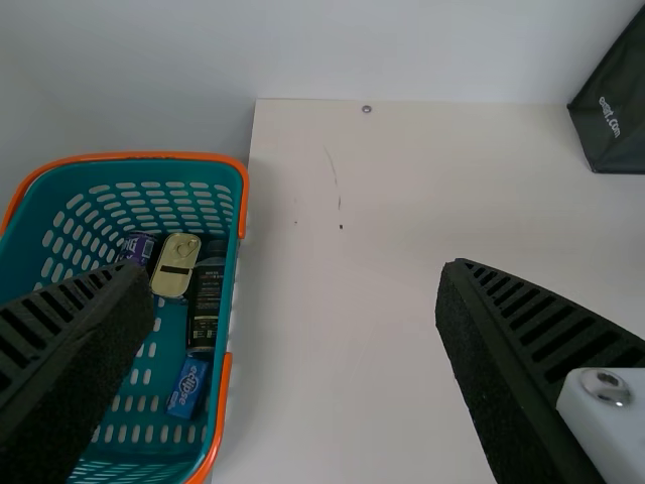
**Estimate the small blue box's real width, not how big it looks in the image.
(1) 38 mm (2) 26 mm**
(1) 38 mm

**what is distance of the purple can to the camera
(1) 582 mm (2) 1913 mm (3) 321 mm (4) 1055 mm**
(1) 582 mm

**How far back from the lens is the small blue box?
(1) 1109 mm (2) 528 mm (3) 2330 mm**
(2) 528 mm

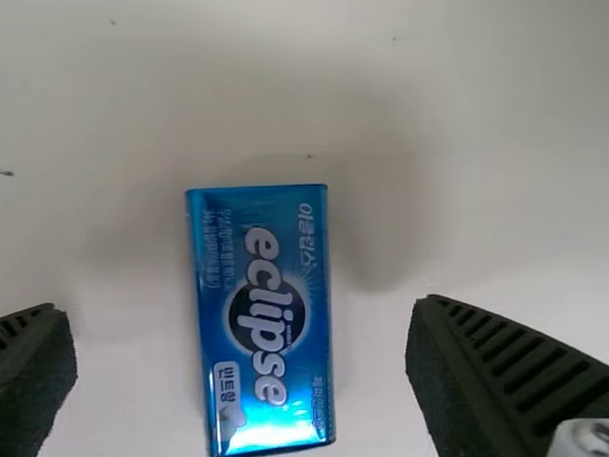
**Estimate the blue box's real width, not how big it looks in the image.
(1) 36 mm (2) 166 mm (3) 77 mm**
(1) 36 mm

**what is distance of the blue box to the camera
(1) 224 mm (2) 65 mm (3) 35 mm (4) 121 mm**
(4) 121 mm

